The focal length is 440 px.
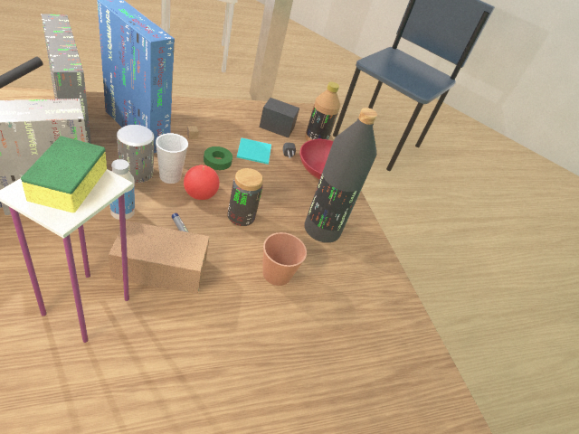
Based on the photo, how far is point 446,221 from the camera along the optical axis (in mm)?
2269

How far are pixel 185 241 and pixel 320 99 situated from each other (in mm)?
576

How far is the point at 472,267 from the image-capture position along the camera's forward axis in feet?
6.801

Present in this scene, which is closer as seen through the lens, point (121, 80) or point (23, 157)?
point (23, 157)

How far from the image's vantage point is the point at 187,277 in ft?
2.577

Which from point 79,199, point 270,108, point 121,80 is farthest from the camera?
point 270,108

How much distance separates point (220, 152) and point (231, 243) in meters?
0.287

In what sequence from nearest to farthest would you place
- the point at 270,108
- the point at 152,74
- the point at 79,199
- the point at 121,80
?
the point at 79,199 → the point at 152,74 → the point at 121,80 → the point at 270,108

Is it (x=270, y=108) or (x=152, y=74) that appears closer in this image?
(x=152, y=74)

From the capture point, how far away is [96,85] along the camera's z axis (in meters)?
2.429

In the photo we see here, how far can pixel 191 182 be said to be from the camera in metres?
0.946

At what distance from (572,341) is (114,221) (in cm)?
191.5

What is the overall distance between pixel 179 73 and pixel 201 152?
5.930 ft

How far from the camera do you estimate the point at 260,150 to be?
1.165 m

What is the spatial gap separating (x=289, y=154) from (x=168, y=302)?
54.1 centimetres

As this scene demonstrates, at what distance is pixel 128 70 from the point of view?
977 millimetres

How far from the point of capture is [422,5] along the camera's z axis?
2.344m

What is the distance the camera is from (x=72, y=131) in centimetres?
78.0

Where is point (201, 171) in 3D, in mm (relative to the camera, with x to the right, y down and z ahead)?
(-190, -98, 954)

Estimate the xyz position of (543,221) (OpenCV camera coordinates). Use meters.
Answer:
(1.409, 0.028, 2.462)

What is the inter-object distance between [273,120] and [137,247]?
59.1cm

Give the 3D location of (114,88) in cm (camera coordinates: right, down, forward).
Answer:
(-41.8, -30.8, 105.8)

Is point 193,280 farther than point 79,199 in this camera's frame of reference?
Yes
